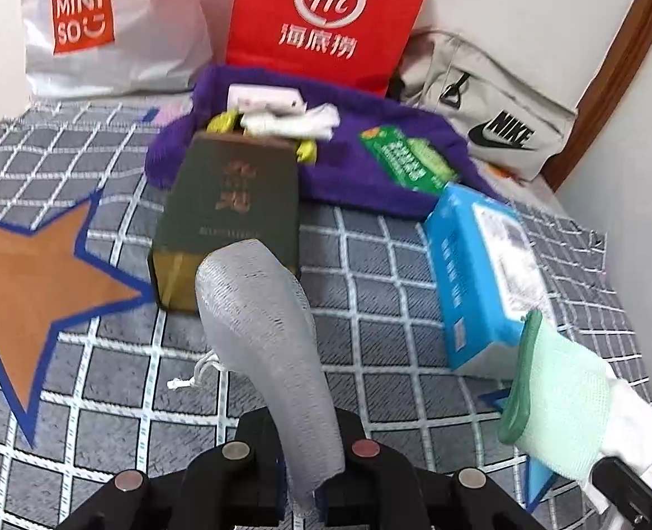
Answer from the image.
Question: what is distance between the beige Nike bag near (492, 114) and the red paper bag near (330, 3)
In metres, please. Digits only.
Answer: 0.279

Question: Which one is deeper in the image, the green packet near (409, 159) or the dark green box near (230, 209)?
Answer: green packet

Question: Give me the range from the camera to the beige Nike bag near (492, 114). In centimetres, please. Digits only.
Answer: 44.0

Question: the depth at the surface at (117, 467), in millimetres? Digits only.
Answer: 130

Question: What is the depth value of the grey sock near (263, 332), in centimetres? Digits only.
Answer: 8.2

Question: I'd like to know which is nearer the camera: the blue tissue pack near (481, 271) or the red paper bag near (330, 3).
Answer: blue tissue pack

